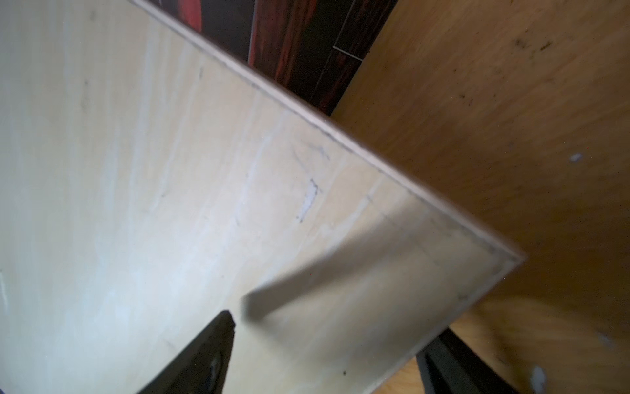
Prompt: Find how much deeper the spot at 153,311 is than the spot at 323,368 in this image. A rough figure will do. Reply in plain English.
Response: With the spot at 323,368 set to zero depth, the spot at 153,311 sits at 1 in.

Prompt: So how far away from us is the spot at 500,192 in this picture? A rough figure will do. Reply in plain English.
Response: Judging by eye, the spot at 500,192 is 4 in from the camera.

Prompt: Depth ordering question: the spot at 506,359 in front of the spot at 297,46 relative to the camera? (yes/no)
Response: yes

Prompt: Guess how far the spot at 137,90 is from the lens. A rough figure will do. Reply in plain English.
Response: The depth of the spot at 137,90 is 3 in.

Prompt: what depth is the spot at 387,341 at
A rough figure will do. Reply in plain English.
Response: The spot at 387,341 sits 3 in from the camera.

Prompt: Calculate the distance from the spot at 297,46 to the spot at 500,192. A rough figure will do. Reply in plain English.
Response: The direct distance between the spot at 297,46 and the spot at 500,192 works out to 13 in.

